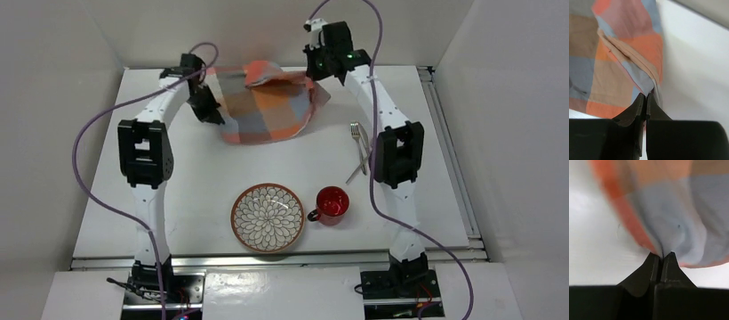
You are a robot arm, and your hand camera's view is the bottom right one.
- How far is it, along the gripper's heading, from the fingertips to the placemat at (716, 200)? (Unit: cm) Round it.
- Approximately 7 cm
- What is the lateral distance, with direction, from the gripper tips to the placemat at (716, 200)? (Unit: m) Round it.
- Right by 0.05 m
